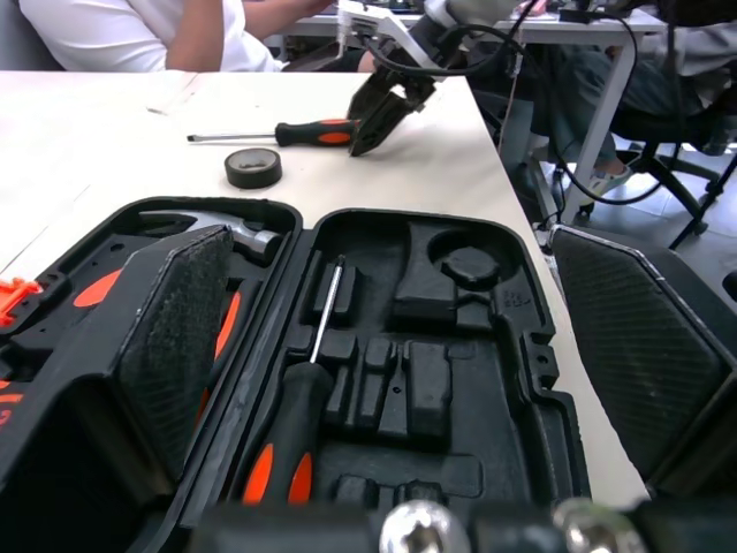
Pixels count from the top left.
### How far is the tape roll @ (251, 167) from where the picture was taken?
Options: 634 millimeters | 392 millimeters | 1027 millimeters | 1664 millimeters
392 millimeters

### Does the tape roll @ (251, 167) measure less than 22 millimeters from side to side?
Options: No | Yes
No

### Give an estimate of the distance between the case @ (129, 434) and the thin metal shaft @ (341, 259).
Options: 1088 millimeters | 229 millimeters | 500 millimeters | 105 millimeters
229 millimeters

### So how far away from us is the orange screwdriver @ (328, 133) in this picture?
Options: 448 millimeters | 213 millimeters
448 millimeters

